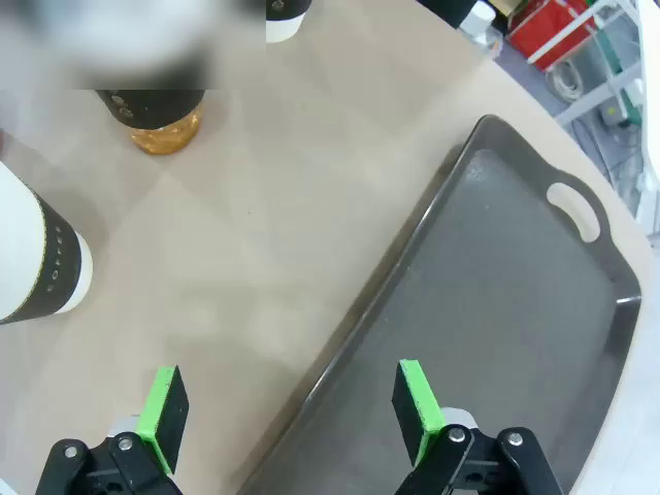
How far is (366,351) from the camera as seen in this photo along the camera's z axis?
0.256 meters

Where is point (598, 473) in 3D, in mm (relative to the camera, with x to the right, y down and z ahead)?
(320, 259, 308)

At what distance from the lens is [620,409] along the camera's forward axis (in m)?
0.327

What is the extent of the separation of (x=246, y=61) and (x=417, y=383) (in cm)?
27.1

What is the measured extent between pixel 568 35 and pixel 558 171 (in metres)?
1.871

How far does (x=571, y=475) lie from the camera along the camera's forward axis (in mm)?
270

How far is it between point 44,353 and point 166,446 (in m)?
0.183

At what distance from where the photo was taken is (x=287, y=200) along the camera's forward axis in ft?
0.857

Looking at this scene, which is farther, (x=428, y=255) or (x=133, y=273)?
(x=428, y=255)

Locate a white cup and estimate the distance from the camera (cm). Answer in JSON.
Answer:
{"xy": [36, 258], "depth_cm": 13.1}

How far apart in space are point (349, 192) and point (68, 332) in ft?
0.742

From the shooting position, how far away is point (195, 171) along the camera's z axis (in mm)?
247

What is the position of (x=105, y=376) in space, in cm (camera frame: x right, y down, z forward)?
(-15.1, 8.0, 21.0)

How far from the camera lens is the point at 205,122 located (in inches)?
10.01

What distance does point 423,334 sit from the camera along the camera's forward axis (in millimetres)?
269

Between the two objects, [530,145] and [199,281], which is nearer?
[199,281]

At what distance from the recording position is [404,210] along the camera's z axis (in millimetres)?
284
